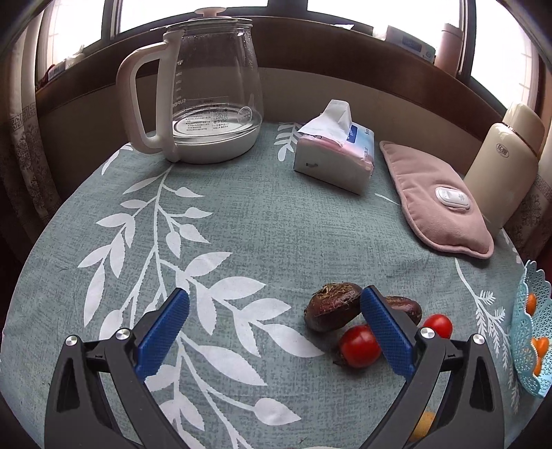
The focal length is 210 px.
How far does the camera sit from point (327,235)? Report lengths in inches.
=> 7.2
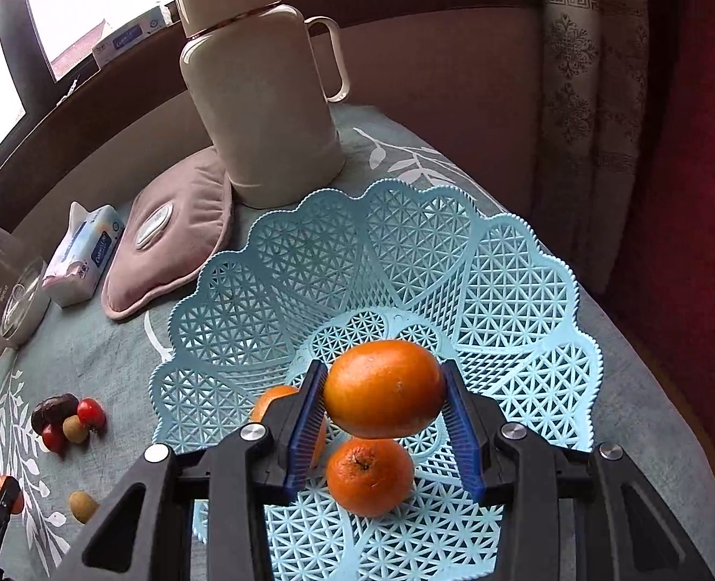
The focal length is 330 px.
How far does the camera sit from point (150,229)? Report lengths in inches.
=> 10.9
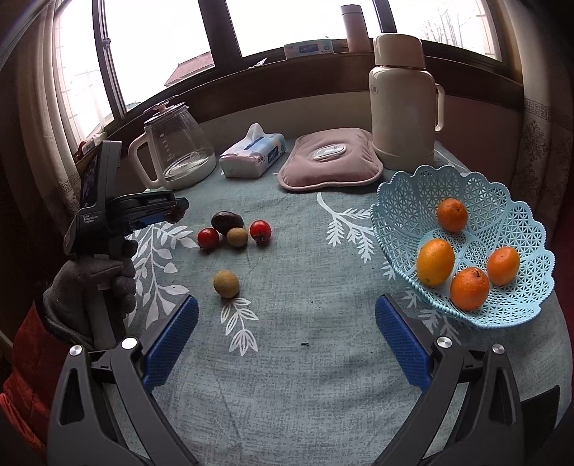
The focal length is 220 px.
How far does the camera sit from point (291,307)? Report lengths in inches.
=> 7.7
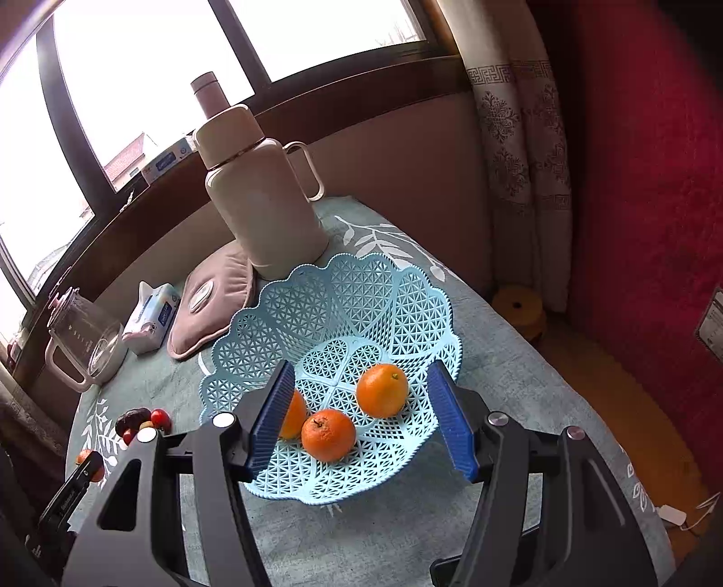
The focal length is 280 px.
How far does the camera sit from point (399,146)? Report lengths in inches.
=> 24.3
